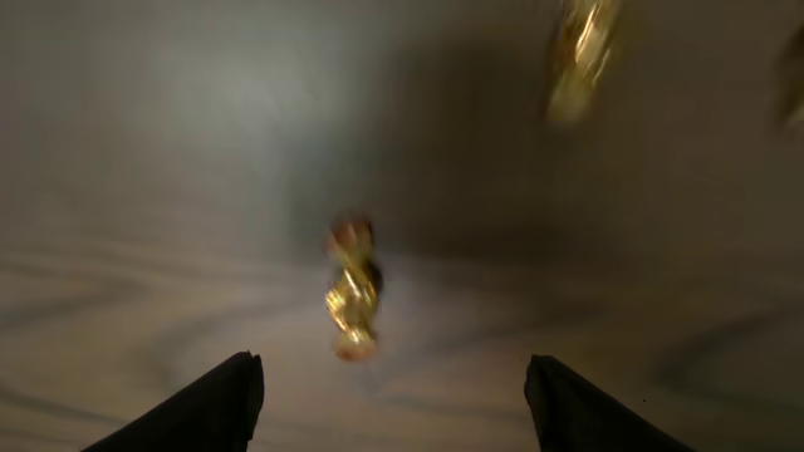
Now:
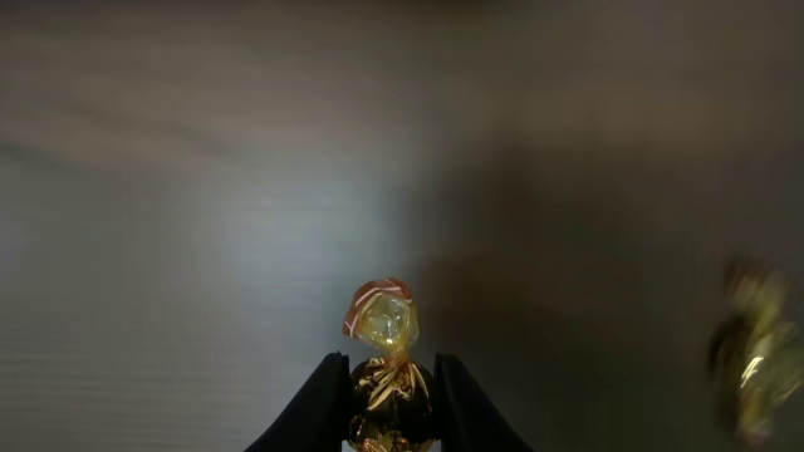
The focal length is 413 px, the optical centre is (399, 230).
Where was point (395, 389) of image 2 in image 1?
moved
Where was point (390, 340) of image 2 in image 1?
moved
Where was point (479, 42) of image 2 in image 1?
out of view
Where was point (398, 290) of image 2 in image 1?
moved
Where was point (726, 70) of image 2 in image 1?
out of view
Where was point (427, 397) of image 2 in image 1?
on the gripper
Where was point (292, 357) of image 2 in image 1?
[347, 23]
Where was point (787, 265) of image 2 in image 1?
out of view
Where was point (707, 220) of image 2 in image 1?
out of view
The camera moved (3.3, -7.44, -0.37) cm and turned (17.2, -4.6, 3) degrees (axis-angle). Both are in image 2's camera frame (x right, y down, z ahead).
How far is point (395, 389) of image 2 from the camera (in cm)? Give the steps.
In image 1: it moved, so can't triangulate
Depth by eye: about 8.0 cm
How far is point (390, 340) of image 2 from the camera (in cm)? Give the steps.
In image 1: it moved, so can't triangulate
Depth by eye: about 8.8 cm
